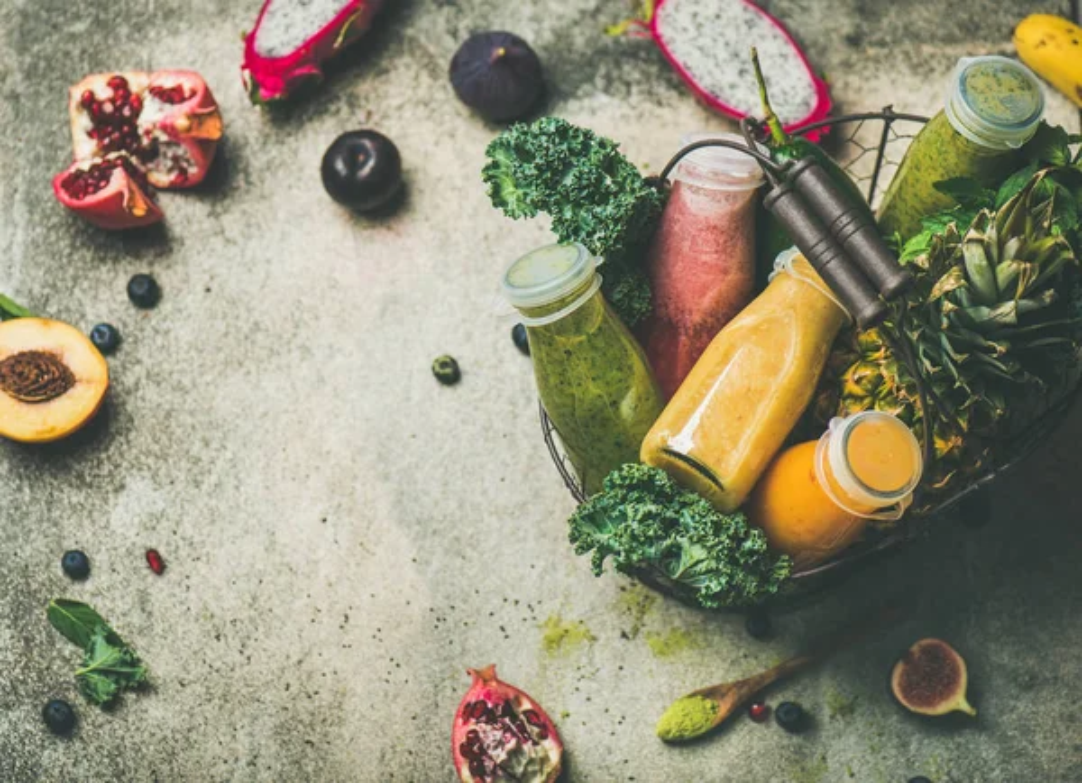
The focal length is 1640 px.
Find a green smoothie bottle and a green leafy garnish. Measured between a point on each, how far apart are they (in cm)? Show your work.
Green smoothie bottle: at (583, 361), depth ≈ 82.9 cm
Green leafy garnish: at (677, 540), depth ≈ 79.9 cm
Gap across the image ≈ 9.9 cm
Depth gap = 82.9 - 79.9 = 3.0 cm
Straight-line distance = √(gap across the image² + depth gap²) = √(9.9² + 3.0²) = 10.3 cm
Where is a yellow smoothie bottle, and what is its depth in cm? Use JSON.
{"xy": [749, 388], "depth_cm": 82.8}
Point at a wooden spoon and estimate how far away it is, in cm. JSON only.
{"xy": [779, 672], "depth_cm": 96.3}
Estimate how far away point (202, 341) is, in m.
1.02
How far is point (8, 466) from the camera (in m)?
1.01
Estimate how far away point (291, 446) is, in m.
1.01
